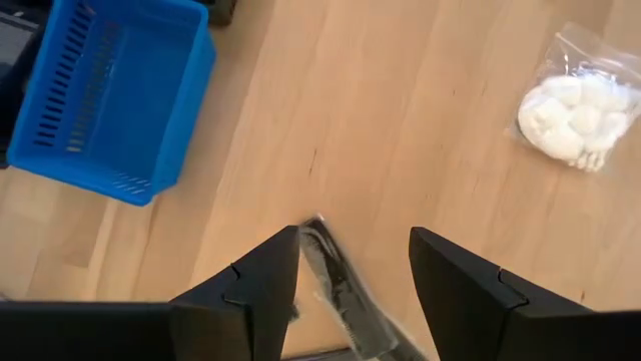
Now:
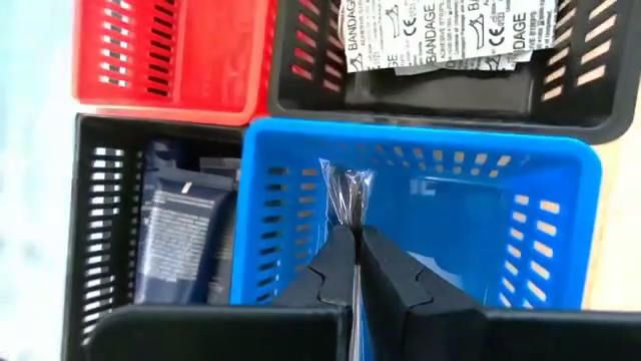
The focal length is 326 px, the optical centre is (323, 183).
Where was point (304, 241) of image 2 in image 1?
[100, 67]
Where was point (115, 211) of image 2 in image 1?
out of view
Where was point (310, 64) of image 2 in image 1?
out of view
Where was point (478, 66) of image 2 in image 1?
out of view
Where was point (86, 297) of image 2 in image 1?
out of view
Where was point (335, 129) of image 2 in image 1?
out of view
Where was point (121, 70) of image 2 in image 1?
out of view
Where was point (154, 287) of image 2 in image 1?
out of view
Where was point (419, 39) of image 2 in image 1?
out of view
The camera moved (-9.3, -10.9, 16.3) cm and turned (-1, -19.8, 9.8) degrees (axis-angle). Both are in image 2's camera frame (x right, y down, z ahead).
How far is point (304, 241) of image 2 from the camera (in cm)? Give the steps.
In image 1: (100, 67)
Lens distortion: small
Corrected for the turn = (100, 67) rotated by (1, 19.8, -9.8) degrees = (224, 104)
Disparity in y = 104 - 241 = -137 px
Pixels from centre = 104 - 183 = -79 px
Depth = (focal length * move down - pixels from centre * move ahead) / disparity = (326 * (-10.9) - (-79) * 16.3) / (-137) = (-3553.4 - (-1287.7)) / (-137) = -2265.7 / (-137) = 16.5 cm
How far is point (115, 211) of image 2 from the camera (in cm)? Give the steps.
In image 1: out of view, so can't triangulate
Estimated depth ~ 18.6 cm
